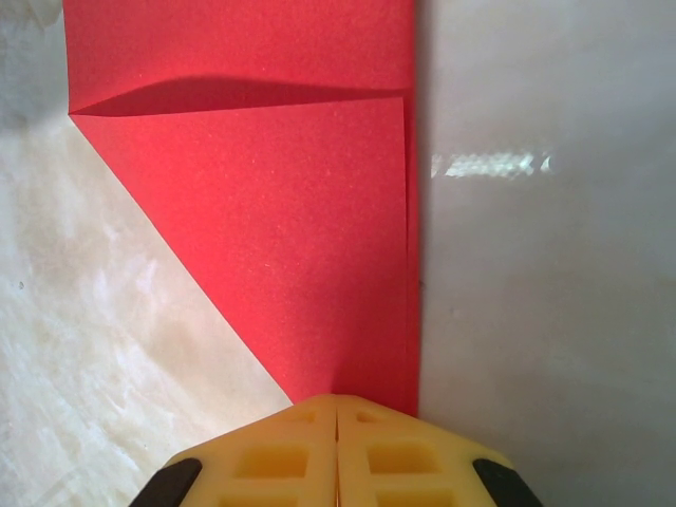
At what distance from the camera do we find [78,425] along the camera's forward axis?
0.579 feet

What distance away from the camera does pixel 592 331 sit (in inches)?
2.42

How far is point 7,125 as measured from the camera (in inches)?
5.95

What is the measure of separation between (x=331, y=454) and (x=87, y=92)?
11.8cm

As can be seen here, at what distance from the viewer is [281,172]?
0.276ft

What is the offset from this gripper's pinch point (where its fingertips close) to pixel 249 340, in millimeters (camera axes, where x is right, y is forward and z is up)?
(-22, 9, 15)

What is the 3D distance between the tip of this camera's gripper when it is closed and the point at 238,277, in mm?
40

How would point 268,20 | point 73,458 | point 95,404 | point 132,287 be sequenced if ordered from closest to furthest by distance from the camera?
point 268,20
point 132,287
point 95,404
point 73,458

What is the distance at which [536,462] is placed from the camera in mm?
70

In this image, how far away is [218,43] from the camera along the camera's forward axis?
8.6cm

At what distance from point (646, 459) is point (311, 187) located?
7.0 centimetres

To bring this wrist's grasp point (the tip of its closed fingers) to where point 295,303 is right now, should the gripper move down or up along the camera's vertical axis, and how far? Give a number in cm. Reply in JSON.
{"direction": "up", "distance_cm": 2.5}

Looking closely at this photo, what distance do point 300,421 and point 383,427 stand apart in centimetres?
1.6

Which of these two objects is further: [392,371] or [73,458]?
[73,458]

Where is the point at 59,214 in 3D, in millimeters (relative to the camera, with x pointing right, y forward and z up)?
(-98, 145, 15)

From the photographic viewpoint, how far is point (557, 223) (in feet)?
0.200

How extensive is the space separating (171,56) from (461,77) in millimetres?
68

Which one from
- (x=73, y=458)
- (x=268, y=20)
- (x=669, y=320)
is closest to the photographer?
(x=669, y=320)

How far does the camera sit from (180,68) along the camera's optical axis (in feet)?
0.309

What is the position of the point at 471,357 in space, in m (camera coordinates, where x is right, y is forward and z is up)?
(0.023, 0.073, -0.017)

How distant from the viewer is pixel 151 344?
0.426 feet

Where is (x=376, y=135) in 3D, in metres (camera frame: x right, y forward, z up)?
(0.007, 0.072, 0.021)

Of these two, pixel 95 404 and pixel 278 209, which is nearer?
pixel 278 209

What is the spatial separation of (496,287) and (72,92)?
129mm

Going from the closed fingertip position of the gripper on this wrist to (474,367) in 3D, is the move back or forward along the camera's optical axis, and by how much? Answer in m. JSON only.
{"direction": "back", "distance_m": 0.021}

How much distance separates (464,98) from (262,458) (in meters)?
0.068

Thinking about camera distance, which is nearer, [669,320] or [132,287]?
[669,320]
